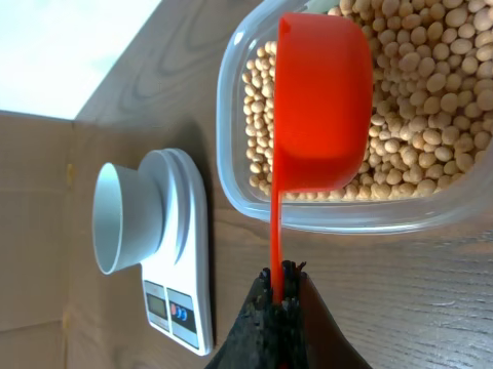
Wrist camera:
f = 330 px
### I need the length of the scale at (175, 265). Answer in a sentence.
The overall length of the scale at (175, 265) works out to 22.2 centimetres.

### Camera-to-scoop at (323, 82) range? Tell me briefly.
The depth at the scoop at (323, 82) is 10.4 centimetres.

